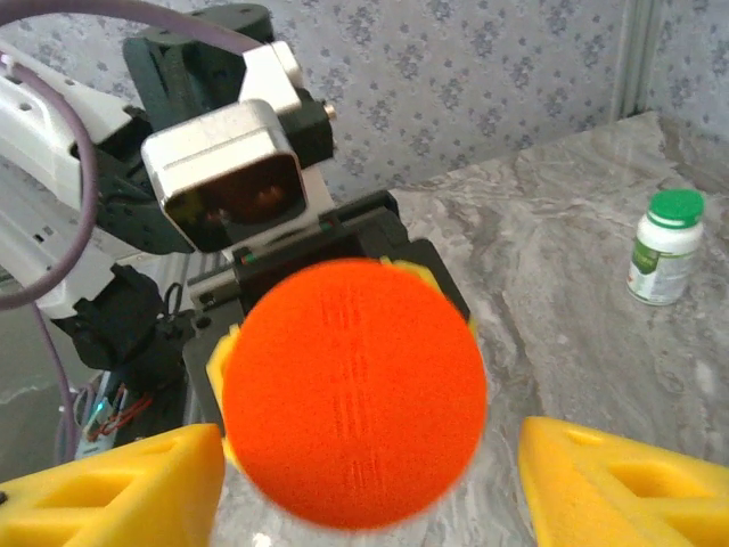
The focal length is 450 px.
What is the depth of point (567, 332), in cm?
43.6
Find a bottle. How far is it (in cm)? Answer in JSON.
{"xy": [672, 228], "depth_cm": 37.7}
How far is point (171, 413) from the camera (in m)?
0.47
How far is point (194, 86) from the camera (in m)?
0.19
